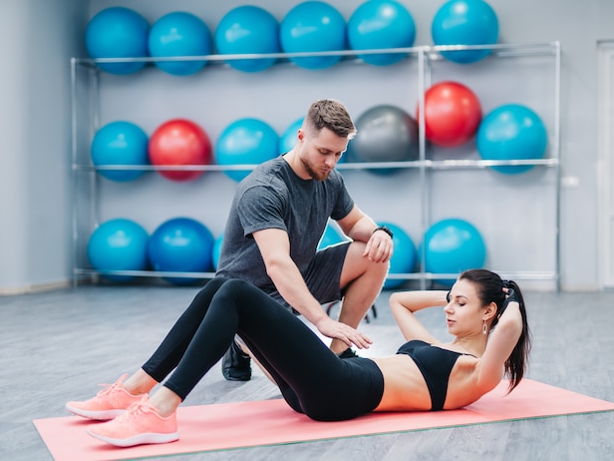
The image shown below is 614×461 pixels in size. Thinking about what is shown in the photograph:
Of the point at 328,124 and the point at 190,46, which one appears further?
the point at 190,46

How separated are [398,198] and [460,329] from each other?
15.1 ft

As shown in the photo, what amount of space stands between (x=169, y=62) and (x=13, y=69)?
1.24m

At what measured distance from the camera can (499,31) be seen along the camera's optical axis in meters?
6.62

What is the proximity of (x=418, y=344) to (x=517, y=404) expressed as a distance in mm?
435

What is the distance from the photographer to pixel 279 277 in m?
2.45

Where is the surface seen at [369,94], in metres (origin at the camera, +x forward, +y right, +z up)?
(6.86, 0.53, 1.15)

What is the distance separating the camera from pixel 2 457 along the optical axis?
2.02m

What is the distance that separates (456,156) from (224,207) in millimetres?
2058

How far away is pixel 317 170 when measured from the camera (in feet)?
8.78

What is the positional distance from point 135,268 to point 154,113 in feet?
4.82

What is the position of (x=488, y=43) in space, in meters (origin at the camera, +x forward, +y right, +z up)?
(6.26, 1.40, 1.44)

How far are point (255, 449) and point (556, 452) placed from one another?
75 centimetres

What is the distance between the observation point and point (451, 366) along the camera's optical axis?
2241 mm

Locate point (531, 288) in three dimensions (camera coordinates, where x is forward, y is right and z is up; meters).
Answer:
(6.67, 1.85, -0.48)

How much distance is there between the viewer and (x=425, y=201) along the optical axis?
6.74 meters

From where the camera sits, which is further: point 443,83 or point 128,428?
point 443,83

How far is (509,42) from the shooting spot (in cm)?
660

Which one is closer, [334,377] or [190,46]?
[334,377]

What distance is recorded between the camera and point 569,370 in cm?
316

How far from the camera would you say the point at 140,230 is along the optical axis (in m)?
6.88

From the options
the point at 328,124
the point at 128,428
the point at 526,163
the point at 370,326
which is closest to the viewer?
the point at 128,428

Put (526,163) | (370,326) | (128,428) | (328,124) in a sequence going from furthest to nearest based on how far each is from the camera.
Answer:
1. (526,163)
2. (370,326)
3. (328,124)
4. (128,428)
